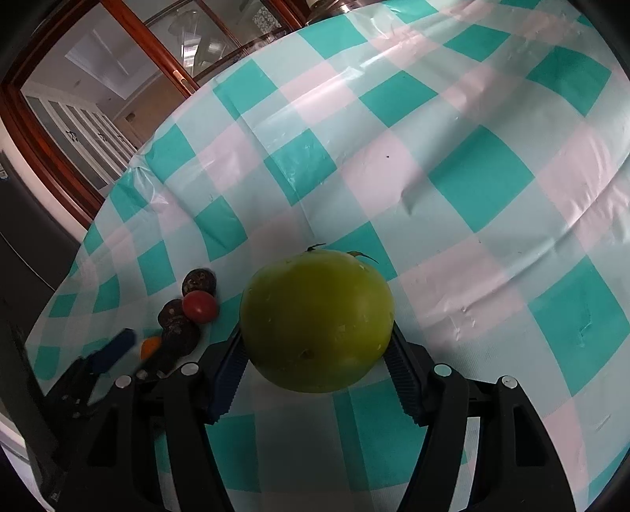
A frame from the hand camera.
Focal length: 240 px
Give the depth of pixel <447, 152> relative to the camera. Answer in cm.
Answer:
14.1
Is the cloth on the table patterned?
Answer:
Yes, the tablecloth has a checkered pattern.
Quick sanity check: pixel <334, 283> more than 10 cm out from the camera? Yes or no?
Answer:
no
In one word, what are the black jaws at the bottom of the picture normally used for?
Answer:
Gripping
From pixel <334, 283>, how far is the large green fruit located at <317, 320> in cm?
Answer:
1.4
How much extra depth does the tomato located at <199, 306> have over the large green fruit located at <317, 320> in cm?
Answer:
12.1
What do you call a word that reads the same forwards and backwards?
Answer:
A word that reads the same in both directions is called a palindrome.
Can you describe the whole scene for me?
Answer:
A black gripper reaches over a table covered with a shiny teal, white and pale pink checkered cloth, with a large round green fruit between its jaws. A small cluster of dark, red and orange round items sits to the left. Wood-framed glass panes are visible in the upper left background.
